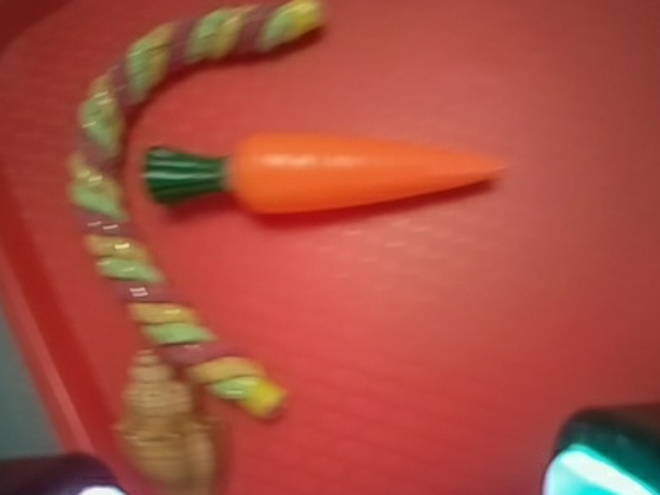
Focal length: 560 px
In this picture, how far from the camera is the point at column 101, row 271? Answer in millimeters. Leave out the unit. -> 224
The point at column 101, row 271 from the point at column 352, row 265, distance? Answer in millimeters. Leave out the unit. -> 101
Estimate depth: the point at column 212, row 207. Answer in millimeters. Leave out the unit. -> 222
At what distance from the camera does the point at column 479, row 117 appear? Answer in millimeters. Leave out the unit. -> 217
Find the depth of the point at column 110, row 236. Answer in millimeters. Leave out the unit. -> 212
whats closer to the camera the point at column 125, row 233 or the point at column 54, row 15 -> point at column 125, row 233
